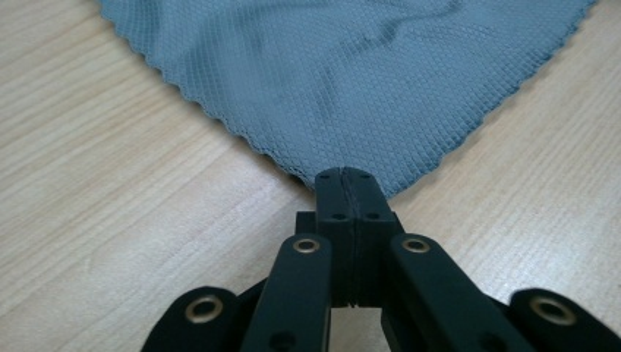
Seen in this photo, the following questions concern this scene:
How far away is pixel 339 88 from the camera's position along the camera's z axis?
129 mm

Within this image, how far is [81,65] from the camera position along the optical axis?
5.92 inches

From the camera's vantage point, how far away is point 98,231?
0.114m

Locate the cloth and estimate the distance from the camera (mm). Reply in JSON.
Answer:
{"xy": [352, 81], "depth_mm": 132}

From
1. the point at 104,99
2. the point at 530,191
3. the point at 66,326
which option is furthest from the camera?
the point at 104,99

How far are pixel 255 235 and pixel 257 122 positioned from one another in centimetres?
4.2

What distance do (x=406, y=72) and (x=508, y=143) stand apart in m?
0.051

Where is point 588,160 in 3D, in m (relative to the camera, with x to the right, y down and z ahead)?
(0.111, -0.006, 0.127)

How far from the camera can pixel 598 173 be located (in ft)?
0.407

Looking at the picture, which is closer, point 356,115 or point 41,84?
point 356,115

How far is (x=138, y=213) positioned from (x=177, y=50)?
7.5 cm

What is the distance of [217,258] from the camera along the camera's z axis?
0.359ft

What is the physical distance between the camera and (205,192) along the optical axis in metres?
0.121

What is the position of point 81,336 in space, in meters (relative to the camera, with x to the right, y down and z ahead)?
(-0.072, 0.050, 0.099)

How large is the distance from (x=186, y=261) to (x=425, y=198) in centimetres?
8.9

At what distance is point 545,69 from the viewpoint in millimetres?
147

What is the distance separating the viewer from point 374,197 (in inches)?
3.28
